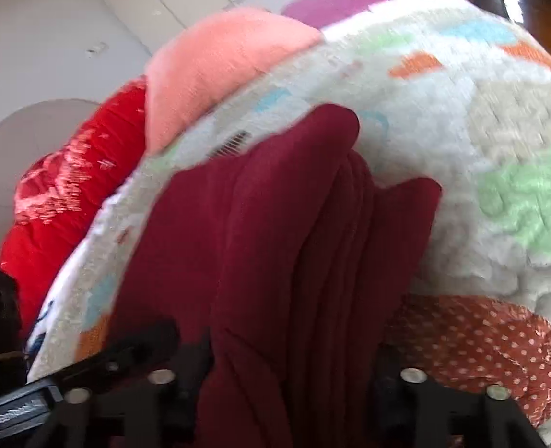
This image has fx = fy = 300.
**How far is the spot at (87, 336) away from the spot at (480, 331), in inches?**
14.3

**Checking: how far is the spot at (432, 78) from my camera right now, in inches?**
8.6

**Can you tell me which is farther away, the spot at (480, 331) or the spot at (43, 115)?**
spot at (43, 115)

